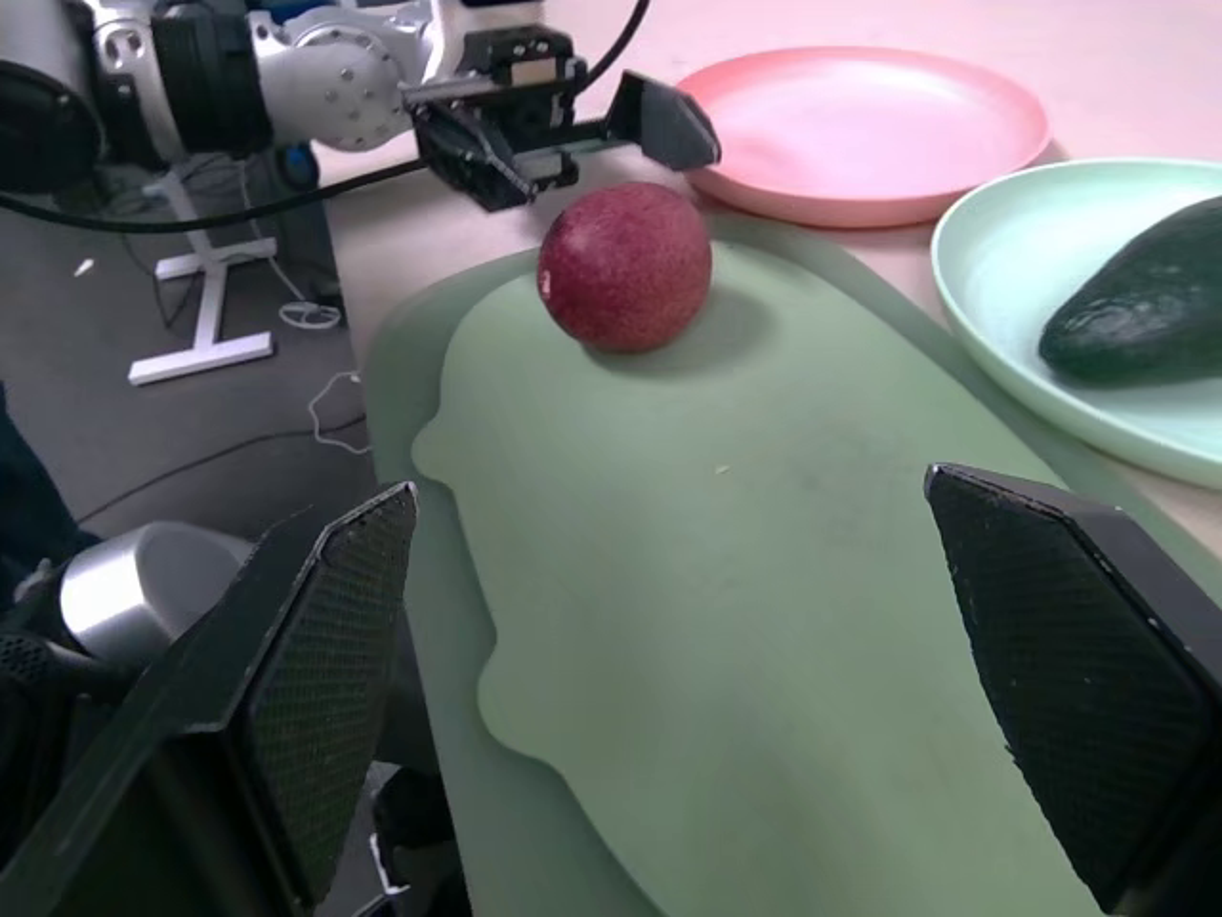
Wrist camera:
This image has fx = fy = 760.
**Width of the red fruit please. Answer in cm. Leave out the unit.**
6.1

